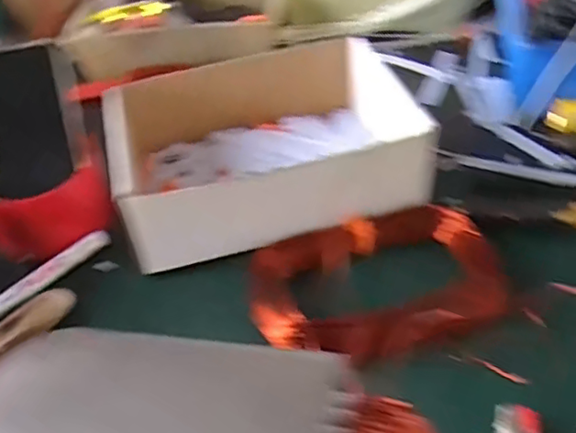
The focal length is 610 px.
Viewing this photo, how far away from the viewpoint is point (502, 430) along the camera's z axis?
359 mm

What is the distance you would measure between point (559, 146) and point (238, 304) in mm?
343

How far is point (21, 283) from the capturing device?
0.481 metres

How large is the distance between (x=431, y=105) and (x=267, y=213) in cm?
26.5

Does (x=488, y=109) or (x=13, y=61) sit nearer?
(x=13, y=61)

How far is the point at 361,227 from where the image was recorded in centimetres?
49.2

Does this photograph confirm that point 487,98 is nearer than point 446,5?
Yes

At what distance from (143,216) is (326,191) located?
0.140 meters

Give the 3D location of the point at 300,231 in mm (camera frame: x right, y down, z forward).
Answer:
(10, 12, 493)

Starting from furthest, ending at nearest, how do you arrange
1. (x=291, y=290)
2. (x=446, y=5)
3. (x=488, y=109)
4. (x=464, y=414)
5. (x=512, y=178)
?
(x=446, y=5) > (x=488, y=109) > (x=512, y=178) > (x=291, y=290) > (x=464, y=414)

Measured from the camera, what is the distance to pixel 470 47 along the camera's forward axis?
0.720m

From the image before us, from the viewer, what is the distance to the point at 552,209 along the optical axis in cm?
48.6

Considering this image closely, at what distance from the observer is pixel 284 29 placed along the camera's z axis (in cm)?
73.5

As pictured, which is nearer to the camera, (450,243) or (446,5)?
(450,243)

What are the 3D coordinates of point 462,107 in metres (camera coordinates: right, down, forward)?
(0.181, -0.113, 0.635)

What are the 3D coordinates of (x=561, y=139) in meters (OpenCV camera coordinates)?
(0.260, -0.073, 0.581)

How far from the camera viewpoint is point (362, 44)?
1.940 ft

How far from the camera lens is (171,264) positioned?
19.20 inches

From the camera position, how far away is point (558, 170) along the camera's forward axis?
21.70 inches

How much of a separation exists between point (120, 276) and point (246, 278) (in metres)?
0.105

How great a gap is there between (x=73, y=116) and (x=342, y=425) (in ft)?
1.476

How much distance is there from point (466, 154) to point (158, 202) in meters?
0.293

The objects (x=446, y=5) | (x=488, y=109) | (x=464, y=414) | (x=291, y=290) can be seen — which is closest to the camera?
(x=464, y=414)
